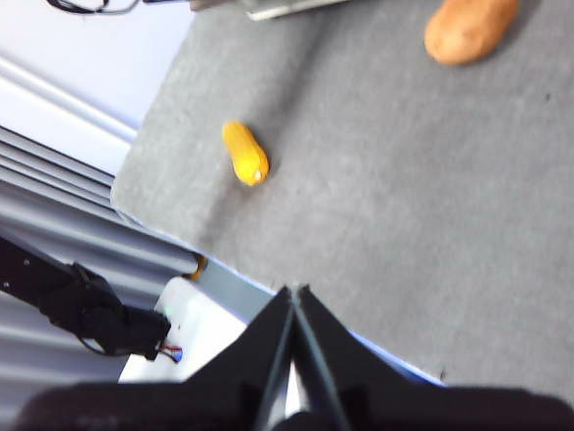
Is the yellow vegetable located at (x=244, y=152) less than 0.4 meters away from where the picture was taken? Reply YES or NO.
NO
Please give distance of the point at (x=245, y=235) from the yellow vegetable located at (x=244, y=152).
They're about 0.109 meters apart.
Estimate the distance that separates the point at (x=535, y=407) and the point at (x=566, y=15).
approx 0.444 meters
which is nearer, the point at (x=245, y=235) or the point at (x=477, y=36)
The point at (x=477, y=36), it seems.
